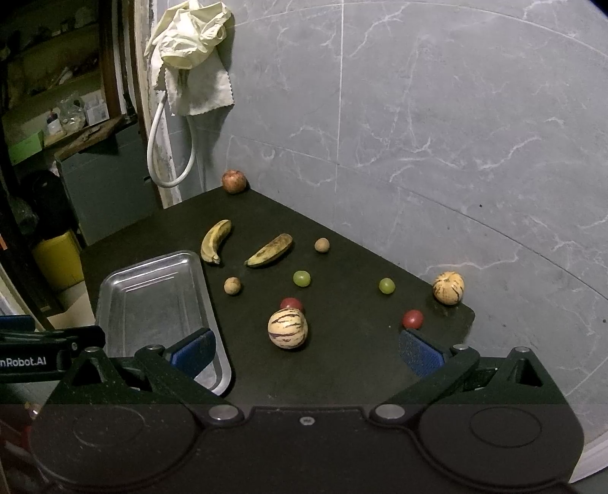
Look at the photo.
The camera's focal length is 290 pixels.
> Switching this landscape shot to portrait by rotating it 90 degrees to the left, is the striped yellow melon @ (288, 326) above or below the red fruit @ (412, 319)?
Below
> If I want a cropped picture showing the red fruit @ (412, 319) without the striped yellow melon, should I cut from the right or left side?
Left
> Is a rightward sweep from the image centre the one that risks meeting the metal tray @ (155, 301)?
No
